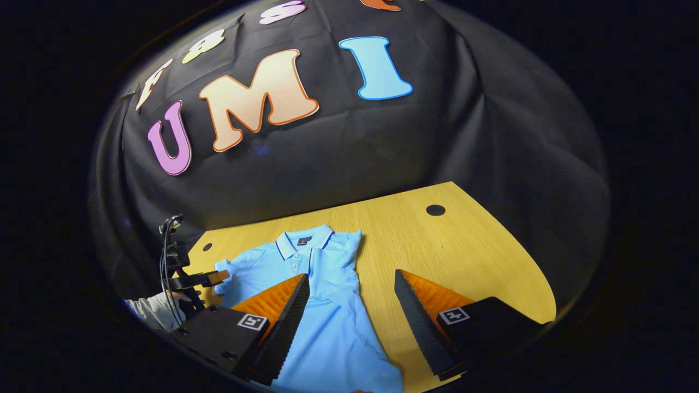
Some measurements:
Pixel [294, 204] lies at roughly fifty-six centimetres from the camera.
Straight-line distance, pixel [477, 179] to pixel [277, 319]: seventy-nine centimetres.
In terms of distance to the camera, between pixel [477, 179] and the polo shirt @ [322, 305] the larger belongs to pixel [477, 179].
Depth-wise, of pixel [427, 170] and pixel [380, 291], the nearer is pixel [380, 291].
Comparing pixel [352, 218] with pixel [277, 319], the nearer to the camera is pixel [277, 319].
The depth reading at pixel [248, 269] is thirty-seven centimetres.
